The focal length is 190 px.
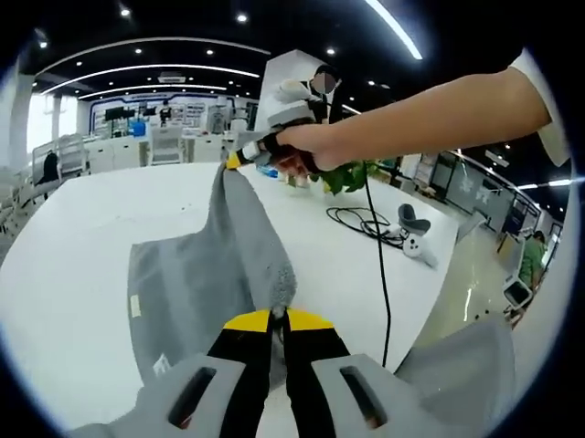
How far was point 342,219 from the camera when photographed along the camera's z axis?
65.4 cm

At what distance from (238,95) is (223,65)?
1677 millimetres

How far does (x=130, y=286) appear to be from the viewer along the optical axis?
0.766 feet

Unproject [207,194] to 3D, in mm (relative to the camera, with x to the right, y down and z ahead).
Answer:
(-266, -93, 625)

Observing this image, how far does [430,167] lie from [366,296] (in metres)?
7.003

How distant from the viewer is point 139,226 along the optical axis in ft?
1.253

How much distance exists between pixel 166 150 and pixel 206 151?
57.9cm

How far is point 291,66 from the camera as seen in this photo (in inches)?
105.24

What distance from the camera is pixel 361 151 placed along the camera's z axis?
0.225 metres

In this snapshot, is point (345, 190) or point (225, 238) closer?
point (225, 238)

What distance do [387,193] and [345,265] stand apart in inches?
40.08

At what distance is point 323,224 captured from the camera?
0.592 meters

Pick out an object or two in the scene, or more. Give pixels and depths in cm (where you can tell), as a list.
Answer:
- white table (72, 237)
- grey towel (205, 283): 29.5 cm

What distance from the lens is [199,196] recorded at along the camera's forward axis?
0.604 meters

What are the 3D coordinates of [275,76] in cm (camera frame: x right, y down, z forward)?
(-19.8, -291.1, 306.7)

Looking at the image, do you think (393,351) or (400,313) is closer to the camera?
(393,351)

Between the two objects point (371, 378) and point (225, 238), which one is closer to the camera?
point (371, 378)

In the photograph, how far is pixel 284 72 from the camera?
9.343 feet
